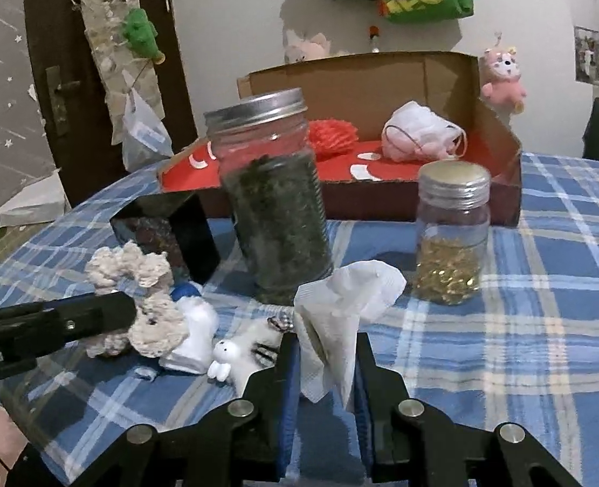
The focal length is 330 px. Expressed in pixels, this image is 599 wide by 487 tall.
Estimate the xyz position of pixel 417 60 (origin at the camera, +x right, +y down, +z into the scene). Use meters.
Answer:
(0.165, -0.269, 0.410)

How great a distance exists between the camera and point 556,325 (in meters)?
0.145

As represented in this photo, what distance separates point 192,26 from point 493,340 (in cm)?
173.7

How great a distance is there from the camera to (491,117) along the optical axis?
0.974 ft

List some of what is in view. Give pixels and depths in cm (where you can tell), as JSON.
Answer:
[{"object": "plaid worktop", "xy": [594, 303], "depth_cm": 14.7}, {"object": "crumpled white tissue", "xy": [346, 297], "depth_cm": 11.6}, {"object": "red-lined box", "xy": [497, 184]}]

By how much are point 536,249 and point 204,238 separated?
0.259 metres

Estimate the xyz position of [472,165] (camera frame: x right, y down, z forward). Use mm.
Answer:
(96, -45, 167)

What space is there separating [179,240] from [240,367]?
4.26 inches

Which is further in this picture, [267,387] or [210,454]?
[267,387]

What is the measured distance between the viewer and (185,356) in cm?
16.5

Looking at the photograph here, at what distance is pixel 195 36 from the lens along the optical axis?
4.423 feet

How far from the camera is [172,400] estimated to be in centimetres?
15.9

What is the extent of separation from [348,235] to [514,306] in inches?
5.56

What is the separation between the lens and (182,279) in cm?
24.4

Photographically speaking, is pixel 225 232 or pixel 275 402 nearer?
pixel 275 402

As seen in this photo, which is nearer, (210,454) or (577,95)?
(210,454)

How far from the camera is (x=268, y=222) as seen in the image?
183mm

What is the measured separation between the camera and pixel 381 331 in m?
0.178
